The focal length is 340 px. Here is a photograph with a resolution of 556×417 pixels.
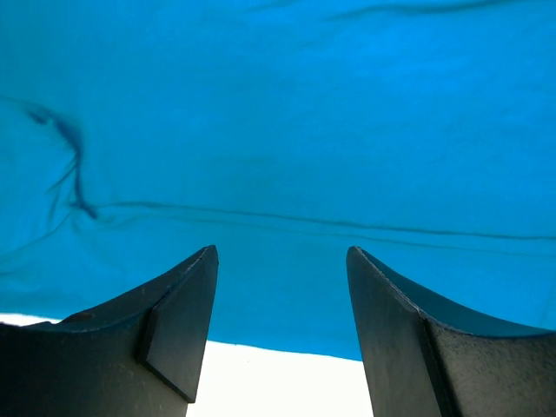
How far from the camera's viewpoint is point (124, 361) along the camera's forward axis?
6.4 centimetres

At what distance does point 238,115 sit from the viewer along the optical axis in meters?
0.244

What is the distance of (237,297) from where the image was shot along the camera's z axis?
0.882ft

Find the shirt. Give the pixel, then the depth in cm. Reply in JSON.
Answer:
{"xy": [278, 122], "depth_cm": 24.5}

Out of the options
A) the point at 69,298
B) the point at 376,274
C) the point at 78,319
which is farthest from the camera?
the point at 69,298

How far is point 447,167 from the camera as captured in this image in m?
0.251

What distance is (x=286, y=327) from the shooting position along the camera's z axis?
0.898 ft

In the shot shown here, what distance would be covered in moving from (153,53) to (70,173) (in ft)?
0.348

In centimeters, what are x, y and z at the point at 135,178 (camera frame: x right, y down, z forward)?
(-11.0, -2.6, 25.1)

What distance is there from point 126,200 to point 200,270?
6.46 inches

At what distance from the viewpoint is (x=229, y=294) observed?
0.268 meters

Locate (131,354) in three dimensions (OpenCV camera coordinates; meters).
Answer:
(-0.031, 0.028, 0.067)

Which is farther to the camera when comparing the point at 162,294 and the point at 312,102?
the point at 312,102

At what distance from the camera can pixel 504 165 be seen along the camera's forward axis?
251 millimetres

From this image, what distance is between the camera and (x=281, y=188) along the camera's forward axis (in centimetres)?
25.3

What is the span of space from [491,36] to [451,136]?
0.072m

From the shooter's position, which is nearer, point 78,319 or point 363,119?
point 78,319

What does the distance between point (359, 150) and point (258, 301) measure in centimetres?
13.9
